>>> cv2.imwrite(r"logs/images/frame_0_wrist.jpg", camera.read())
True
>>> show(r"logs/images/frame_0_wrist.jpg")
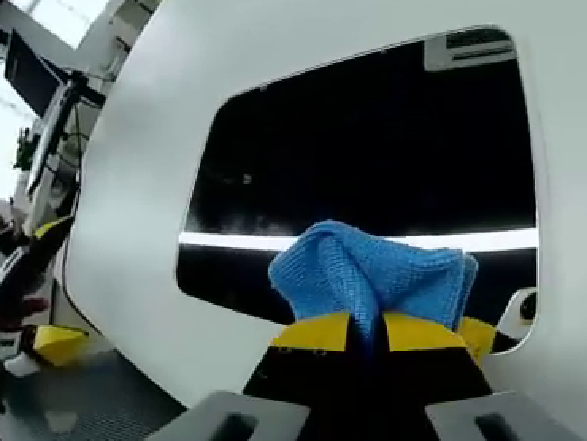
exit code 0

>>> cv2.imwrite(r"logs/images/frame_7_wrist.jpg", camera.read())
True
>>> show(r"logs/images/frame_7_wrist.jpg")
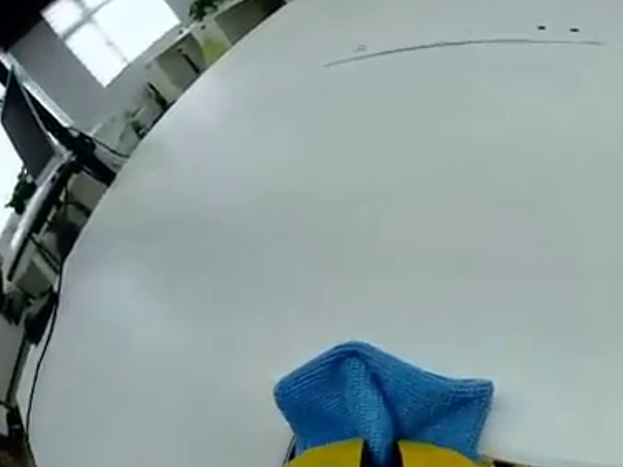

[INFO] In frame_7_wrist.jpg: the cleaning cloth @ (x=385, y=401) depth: 10 cm
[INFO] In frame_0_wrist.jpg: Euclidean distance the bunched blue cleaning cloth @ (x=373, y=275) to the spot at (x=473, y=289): 4 cm
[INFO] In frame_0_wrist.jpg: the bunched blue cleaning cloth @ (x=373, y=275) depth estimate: 12 cm
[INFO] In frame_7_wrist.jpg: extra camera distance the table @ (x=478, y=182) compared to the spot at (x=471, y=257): 3 cm
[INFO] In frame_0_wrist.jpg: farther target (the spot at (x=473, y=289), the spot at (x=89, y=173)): The spot at (x=89, y=173)
